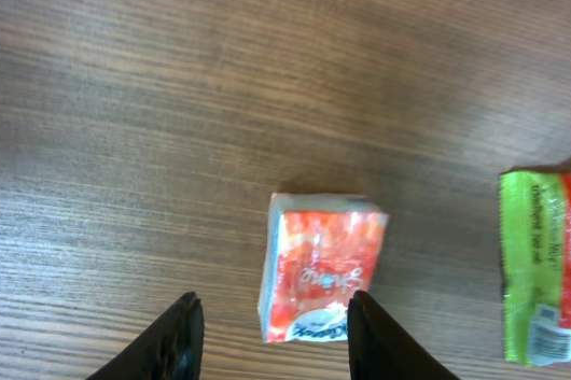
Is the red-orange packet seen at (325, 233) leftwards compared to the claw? no
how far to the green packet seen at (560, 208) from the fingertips ~6.8 in
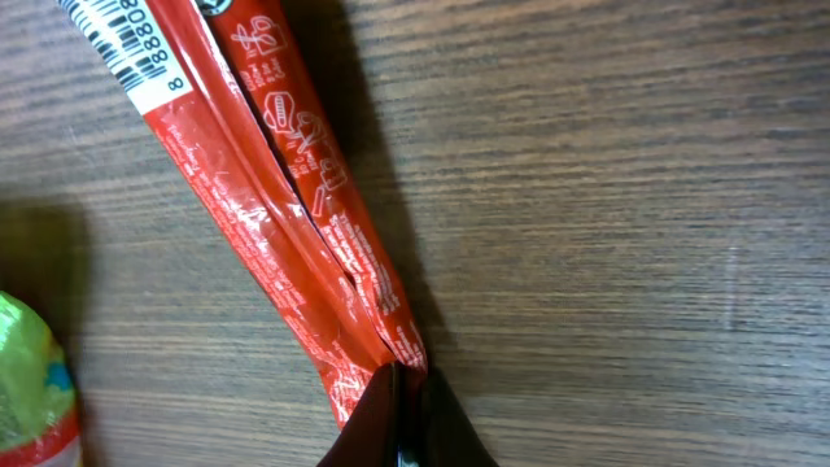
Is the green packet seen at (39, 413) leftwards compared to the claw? yes
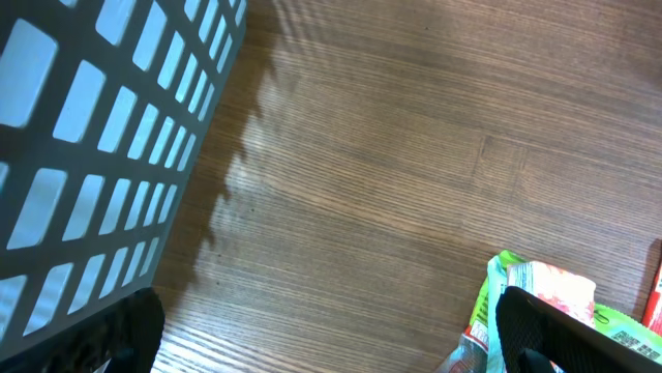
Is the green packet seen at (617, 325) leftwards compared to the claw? no
